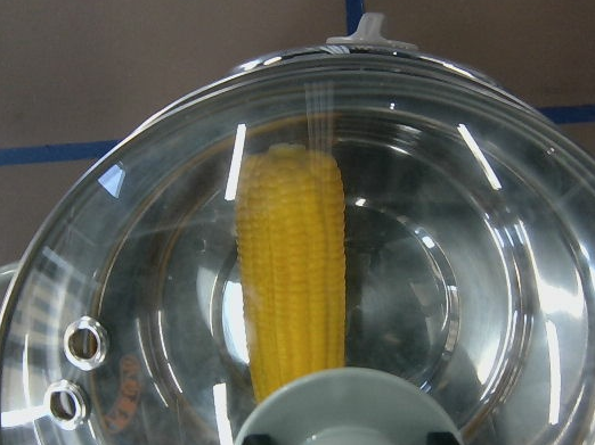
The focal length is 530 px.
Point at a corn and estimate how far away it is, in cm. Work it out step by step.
Pixel: (288, 211)
Edges: (240, 273), (344, 271)
Size in the image = √((344 - 240)² + (273 - 271)²) = 104 px
True size ≈ 4.7 cm
Distance = focal length × true size / size in the image = 530 × 4.7 / 104 = 24.0 cm
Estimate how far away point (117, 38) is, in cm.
30.0
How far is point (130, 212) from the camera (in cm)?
20.1
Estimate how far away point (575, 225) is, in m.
0.197
